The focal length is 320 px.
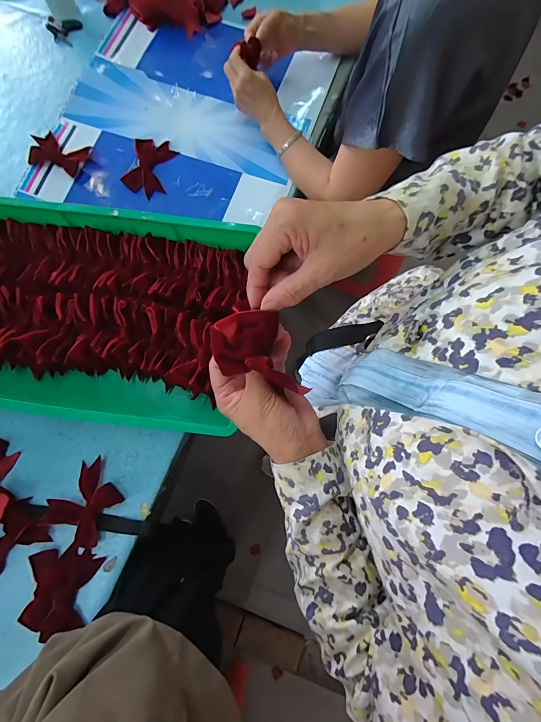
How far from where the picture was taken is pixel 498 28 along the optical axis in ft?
1.36

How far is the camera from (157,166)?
0.69m

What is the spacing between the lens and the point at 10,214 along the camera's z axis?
0.60 m

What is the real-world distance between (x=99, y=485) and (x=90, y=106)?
82.1 centimetres

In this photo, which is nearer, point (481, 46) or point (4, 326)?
point (481, 46)

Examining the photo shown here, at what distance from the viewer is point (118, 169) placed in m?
0.69

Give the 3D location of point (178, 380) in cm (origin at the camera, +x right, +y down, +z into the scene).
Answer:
(-15.8, 3.3, 54.7)

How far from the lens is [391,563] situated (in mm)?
204

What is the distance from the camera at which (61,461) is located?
0.57 m

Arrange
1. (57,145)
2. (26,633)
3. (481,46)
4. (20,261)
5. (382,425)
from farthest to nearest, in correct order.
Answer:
(57,145), (20,261), (26,633), (481,46), (382,425)

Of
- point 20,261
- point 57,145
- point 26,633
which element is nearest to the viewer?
point 26,633

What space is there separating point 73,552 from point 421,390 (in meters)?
0.61

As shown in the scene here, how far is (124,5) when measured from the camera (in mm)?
784

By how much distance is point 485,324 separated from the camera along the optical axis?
0.19 m

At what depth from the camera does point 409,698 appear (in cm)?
20.1

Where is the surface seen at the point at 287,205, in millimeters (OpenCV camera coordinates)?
(12, -108, 223)

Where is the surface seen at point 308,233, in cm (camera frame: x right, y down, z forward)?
(2.6, -8.8, 22.1)

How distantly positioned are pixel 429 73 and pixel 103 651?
73.7 centimetres

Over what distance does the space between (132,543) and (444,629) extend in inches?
20.64

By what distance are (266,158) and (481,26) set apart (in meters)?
0.40

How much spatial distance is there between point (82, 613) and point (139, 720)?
1.164 feet

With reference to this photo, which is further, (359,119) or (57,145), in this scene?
(57,145)

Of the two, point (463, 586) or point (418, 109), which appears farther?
point (418, 109)
